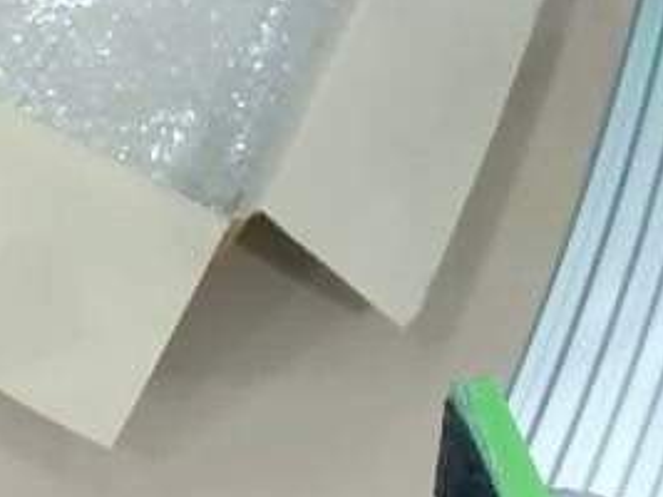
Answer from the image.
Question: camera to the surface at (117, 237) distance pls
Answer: Approx. 369 mm.

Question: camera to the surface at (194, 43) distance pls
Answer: Approx. 472 mm.

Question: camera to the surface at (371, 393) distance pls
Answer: Approx. 472 mm.

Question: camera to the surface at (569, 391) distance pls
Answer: Approx. 657 mm.

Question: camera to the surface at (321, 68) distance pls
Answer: Approx. 386 mm.

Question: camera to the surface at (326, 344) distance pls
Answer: Approx. 470 mm.

